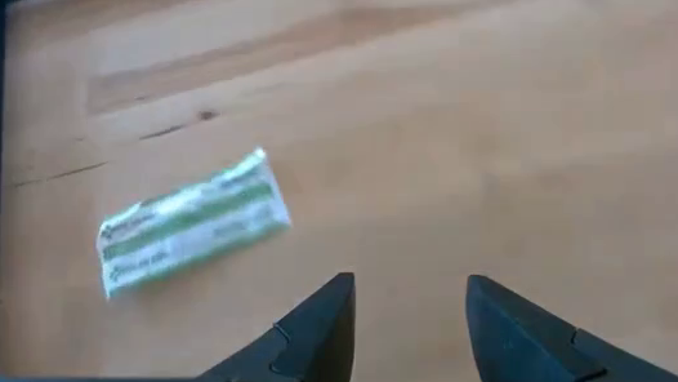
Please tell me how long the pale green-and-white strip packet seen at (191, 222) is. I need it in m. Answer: 0.094 meters.
